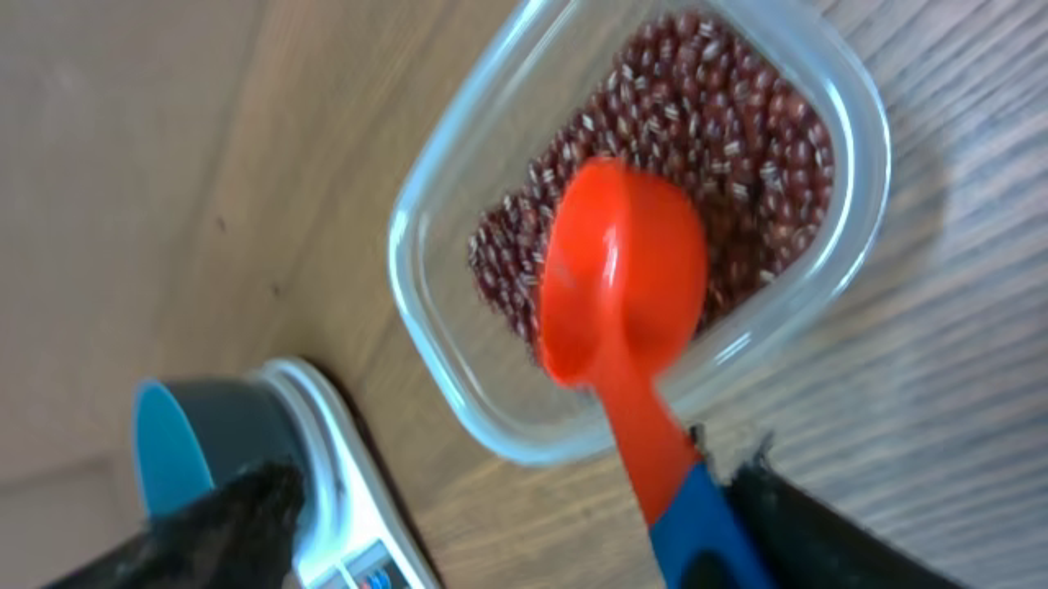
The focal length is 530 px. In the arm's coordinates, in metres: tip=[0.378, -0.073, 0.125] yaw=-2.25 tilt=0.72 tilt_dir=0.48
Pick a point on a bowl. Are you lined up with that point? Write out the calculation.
Bowl: at (526, 80)
Going straight down, the gripper lands at: (747, 342)
Gap right in the picture ≈ -0.058 m
Gap up in the picture ≈ 0.089 m
Picture right, in the arm's axes = (cos(yaw), sin(yaw)) = (cos(-2.25), sin(-2.25)) = (-0.628, -0.778)
Picture up, in the arm's axes = (-sin(yaw), cos(yaw)) = (0.778, -0.628)
Move = gap right · picture right + gap up · picture up = -0.058 · (-0.628, -0.778) + 0.089 · (0.778, -0.628) = (0.106, -0.011) m
Target = tip + move = (0.378, -0.073) + (0.106, -0.011) = (0.484, -0.084) m
Distance to move = √(0.106² + (-0.011)²) = 0.107 m
Lined up (within 0.02 m)? 0.107 ≥ 0.02, so no
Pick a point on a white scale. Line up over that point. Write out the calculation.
White scale: at (357, 553)
Going straight down, the gripper lands at: (747, 342)
Gap right in the picture ≈ -0.234 m
Gap up in the picture ≈ -0.184 m
Picture right, in the arm's axes = (cos(yaw), sin(yaw)) = (cos(-2.25), sin(-2.25)) = (-0.628, -0.778)
Picture up, in the arm's axes = (-sin(yaw), cos(yaw)) = (0.778, -0.628)
Move = gap right · picture right + gap up · picture up = -0.234 · (-0.628, -0.778) + (-0.184) · (0.778, -0.628) = (0.004, 0.298) m
Target = tip + move = (0.378, -0.073) + (0.004, 0.298) = (0.382, 0.225) m
Distance to move = √(0.004² + 0.298²) = 0.298 m
Already lined up (within 0.02 m)? 0.298 ≥ 0.02, so no
